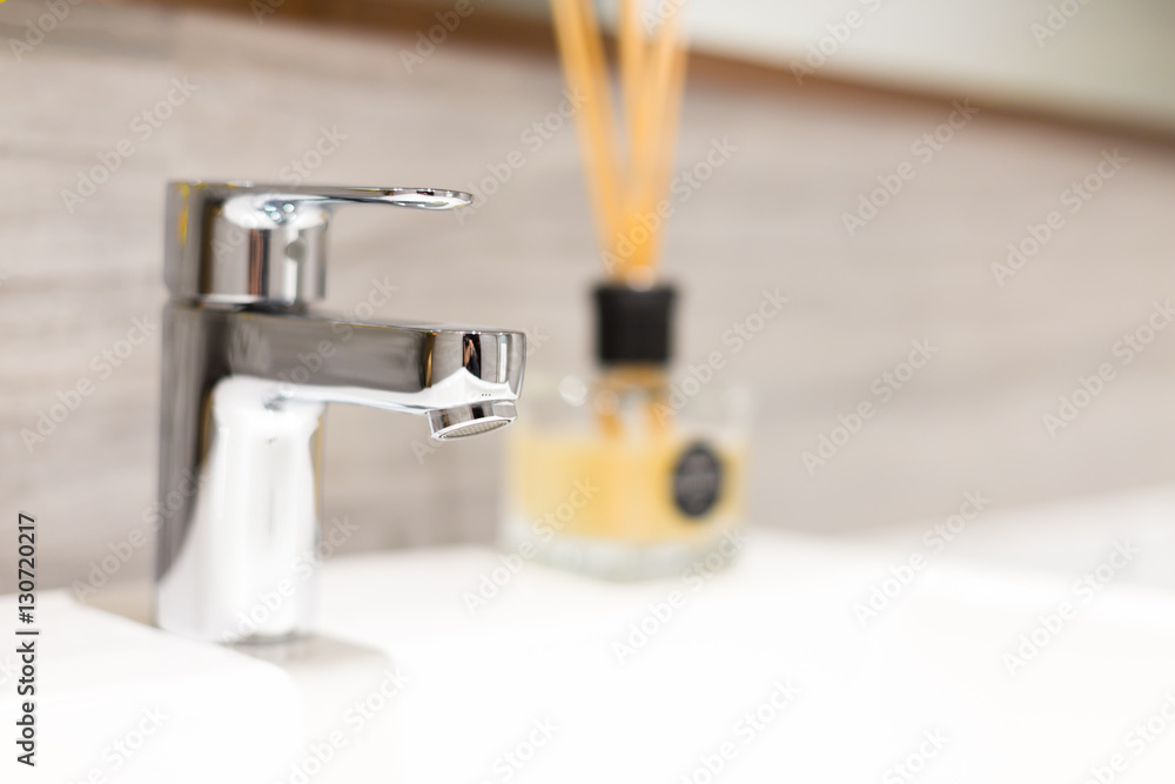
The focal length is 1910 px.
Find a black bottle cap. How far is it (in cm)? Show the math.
Location: (633, 323)
Edge pixels: (597, 359), (671, 286)
Size in pixels = √((671 − 597)² + (359 − 286)²) = 104 px
Actual size ≈ 3.7 cm
Distance = focal length × actual size / size in pixels = 1910 × 3.7 / 104 = 68.0 cm
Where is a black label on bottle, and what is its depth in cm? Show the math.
Location: (697, 481)
Edge pixels: (692, 516), (702, 443)
Size in pixels = √((702 − 692)² + (516 − 443)²) = 74 px
Actual size ≈ 2.6 cm
Distance = focal length × actual size / size in pixels = 1910 × 2.6 / 74 = 67.1 cm
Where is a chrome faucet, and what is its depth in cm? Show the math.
Location: (282, 397)
Edge pixels: (215, 641), (342, 189)
Size in pixels = √((342 − 215)² + (641 − 189)²) = 470 px
Actual size ≈ 13.8 cm
Distance = focal length × actual size / size in pixels = 1910 × 13.8 / 470 = 56.1 cm
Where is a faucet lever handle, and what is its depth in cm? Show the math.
Location: (263, 238)
Edge pixels: (165, 259), (468, 195)
Size in pixels = √((468 − 165)² + (259 − 195)²) = 310 px
Actual size ≈ 9.0 cm
Distance = focal length × actual size / size in pixels = 1910 × 9.0 / 310 = 55.5 cm
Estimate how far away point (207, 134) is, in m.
0.640
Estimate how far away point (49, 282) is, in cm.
60.8
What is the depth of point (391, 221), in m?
0.688
